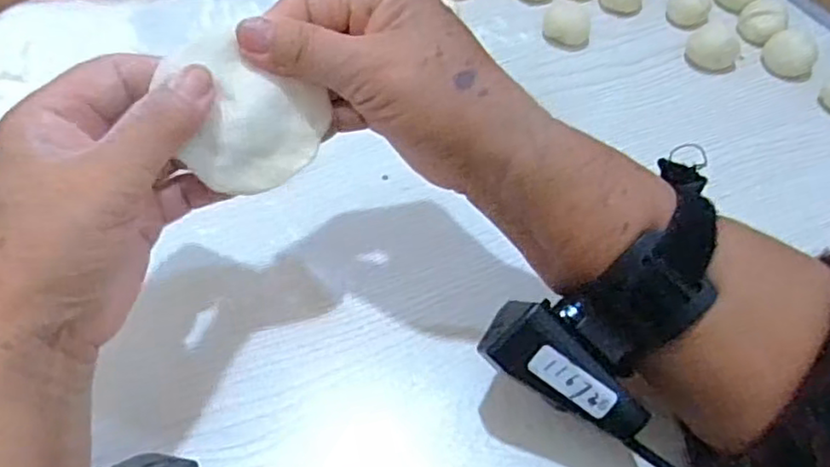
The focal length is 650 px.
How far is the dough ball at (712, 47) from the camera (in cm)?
44.2
